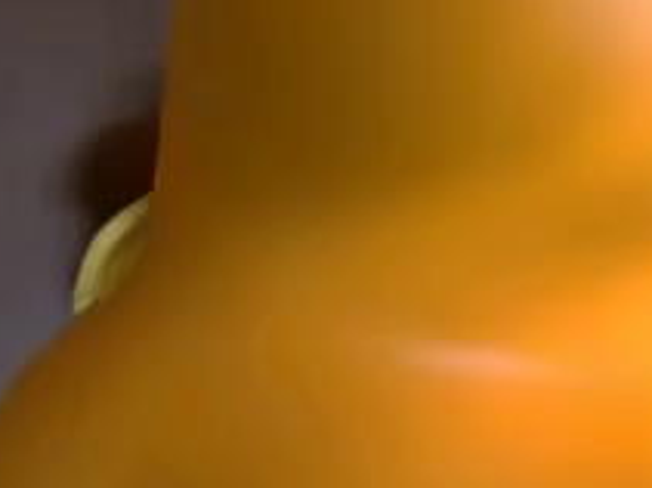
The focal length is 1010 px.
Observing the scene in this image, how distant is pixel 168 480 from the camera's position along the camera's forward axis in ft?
0.224

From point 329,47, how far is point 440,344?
0.021 m

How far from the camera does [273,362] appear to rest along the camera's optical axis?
6.7 cm

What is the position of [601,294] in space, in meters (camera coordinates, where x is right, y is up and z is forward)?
(0.019, -0.004, 0.068)

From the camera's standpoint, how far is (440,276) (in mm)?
66

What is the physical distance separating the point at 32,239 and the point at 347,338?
17.1cm

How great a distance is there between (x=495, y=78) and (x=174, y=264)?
26mm

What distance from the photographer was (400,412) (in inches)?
2.60

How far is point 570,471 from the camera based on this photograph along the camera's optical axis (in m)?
0.068

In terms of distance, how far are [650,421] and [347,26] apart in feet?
0.118

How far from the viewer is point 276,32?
0.213ft

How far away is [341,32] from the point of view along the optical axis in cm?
6.2

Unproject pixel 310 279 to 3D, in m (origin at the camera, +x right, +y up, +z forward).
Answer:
(-0.001, -0.002, 0.067)

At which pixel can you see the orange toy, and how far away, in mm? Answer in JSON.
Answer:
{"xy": [458, 304], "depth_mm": 67}

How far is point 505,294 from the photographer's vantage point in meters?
0.067
